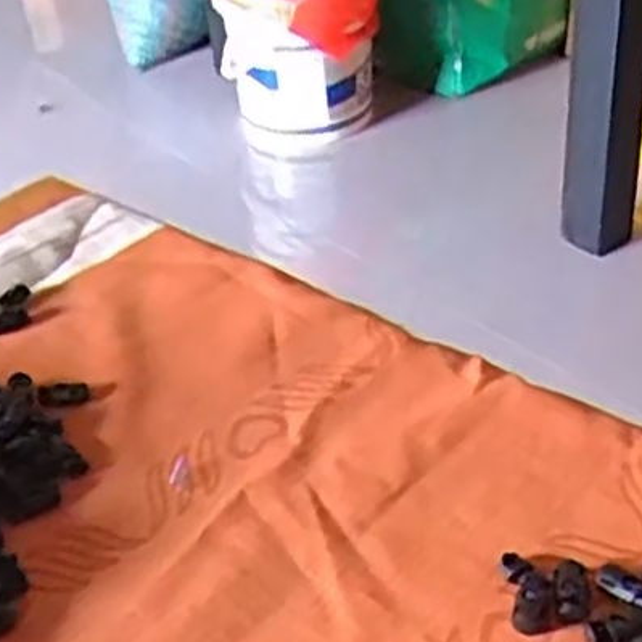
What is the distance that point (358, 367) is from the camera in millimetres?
596

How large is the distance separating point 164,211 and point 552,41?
74.0 cm

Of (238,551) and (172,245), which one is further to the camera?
(172,245)

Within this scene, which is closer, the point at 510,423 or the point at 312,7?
the point at 510,423

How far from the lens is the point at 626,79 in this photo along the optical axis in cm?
136.7

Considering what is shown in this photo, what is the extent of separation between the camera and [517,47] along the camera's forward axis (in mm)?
1994

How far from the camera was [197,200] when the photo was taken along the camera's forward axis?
6.425ft

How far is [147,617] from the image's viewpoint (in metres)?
0.471

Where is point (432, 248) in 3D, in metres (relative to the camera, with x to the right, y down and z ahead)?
(0.193, -0.125, 1.935)

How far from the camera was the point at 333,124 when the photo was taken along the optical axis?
5.975ft

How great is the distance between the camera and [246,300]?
25.91 inches

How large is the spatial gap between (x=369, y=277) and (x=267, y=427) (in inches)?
56.37

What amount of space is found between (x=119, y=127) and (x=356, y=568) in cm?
158.4

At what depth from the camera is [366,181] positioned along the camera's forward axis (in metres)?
1.868

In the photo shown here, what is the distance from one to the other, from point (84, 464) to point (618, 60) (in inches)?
39.19

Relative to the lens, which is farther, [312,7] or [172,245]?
[312,7]

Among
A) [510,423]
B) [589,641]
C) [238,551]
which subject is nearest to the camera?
[589,641]

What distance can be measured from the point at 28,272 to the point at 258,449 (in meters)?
0.243

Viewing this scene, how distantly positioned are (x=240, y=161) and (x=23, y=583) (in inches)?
57.23

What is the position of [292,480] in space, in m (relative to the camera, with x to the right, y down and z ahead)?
(-0.014, 0.077, 0.530)

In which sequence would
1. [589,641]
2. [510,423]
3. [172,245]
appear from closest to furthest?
[589,641] < [510,423] < [172,245]

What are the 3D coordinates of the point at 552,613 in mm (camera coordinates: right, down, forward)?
(96, 121, 448)

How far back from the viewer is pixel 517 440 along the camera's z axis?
0.540m
